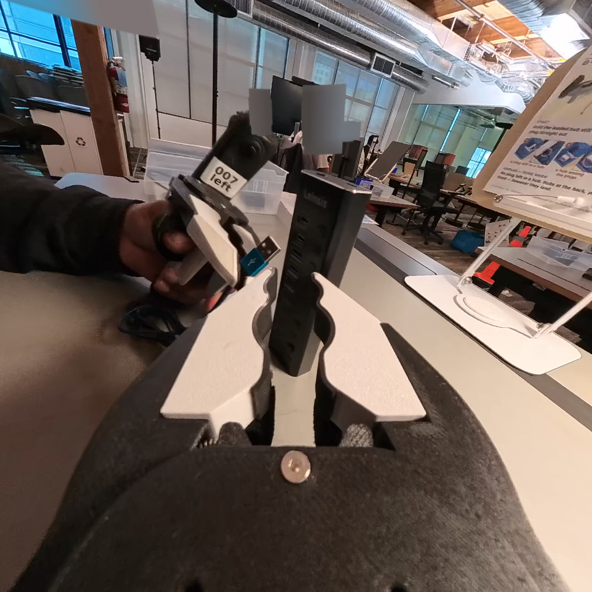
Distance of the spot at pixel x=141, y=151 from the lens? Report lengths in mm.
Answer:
4579
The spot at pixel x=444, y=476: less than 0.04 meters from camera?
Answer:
no
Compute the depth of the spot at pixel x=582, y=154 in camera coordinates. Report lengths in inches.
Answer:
13.2
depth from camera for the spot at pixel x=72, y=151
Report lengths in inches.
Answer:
114.6
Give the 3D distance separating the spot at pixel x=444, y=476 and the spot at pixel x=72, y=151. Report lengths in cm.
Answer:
426.2
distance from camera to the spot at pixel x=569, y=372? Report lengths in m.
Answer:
0.322
